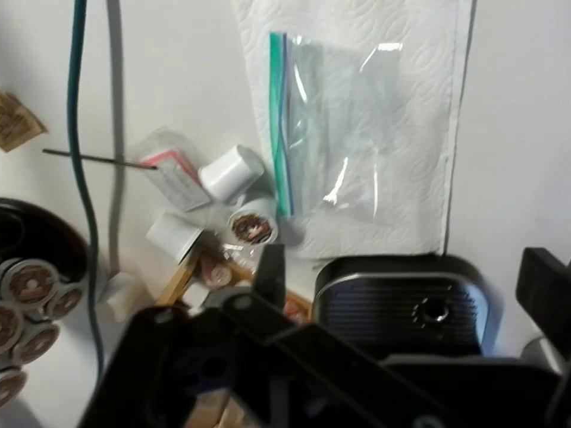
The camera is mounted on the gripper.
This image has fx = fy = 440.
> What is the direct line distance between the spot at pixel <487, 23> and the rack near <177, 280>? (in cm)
Around 39.5 centimetres.
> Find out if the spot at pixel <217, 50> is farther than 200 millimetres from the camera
Yes.
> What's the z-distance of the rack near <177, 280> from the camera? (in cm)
Around 49.8 centimetres.
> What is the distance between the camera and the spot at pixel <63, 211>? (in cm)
Around 51.5 centimetres.
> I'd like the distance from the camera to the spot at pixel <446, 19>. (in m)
Around 0.340 metres.
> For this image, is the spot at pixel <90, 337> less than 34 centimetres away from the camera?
No.
